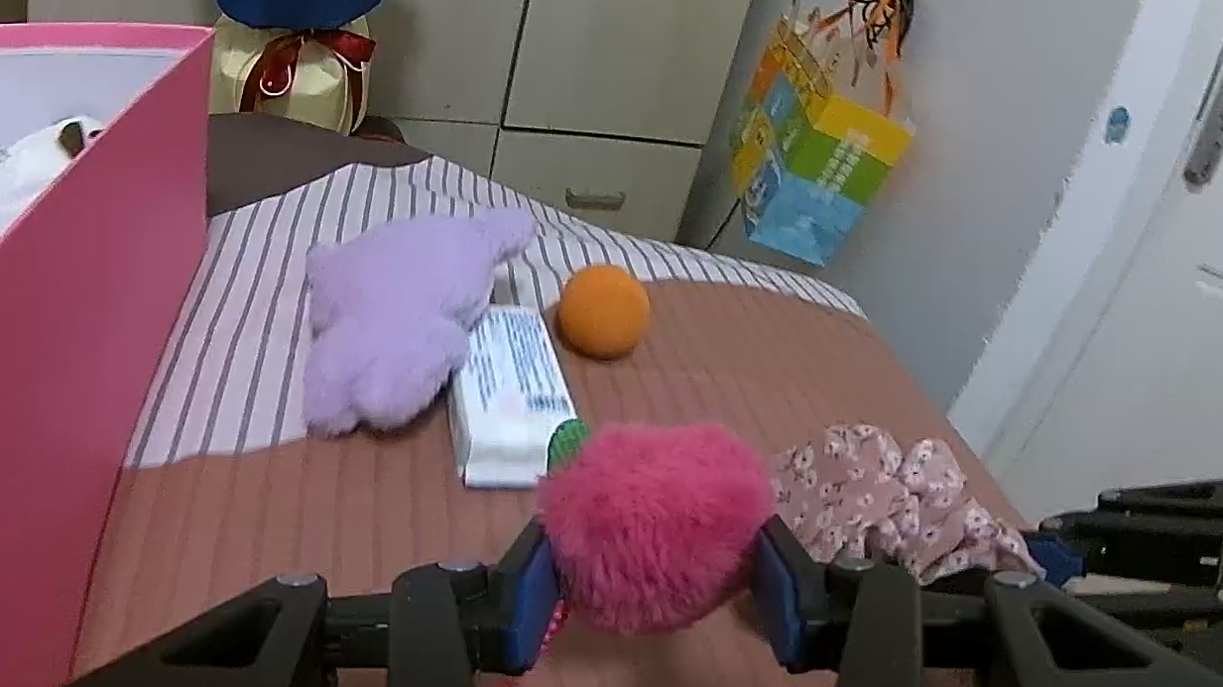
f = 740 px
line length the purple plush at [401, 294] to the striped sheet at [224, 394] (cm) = 8
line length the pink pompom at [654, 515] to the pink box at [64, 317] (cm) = 15
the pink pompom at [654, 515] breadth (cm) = 4
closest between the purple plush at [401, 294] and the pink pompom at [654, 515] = pink pompom
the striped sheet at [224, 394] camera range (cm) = 24
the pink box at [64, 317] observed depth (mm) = 142
